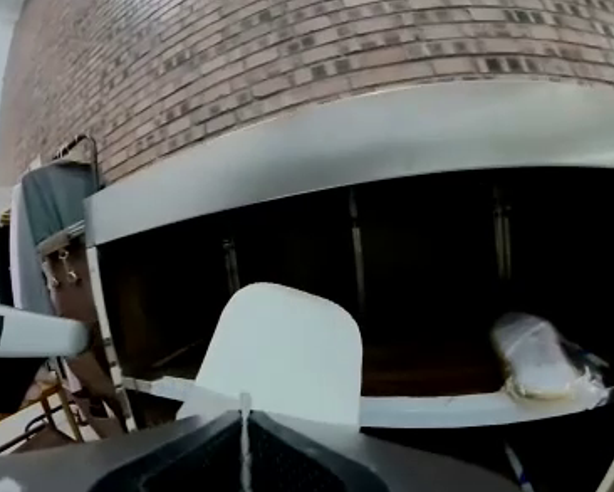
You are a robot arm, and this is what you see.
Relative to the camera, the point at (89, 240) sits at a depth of 0.30 metres.
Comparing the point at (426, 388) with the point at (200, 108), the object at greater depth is the point at (200, 108).
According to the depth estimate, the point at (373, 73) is 0.70 metres from the camera.
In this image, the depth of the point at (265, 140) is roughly 0.24 metres.
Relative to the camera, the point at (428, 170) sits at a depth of 0.21 metres.
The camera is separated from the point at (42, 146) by 1.15 metres.
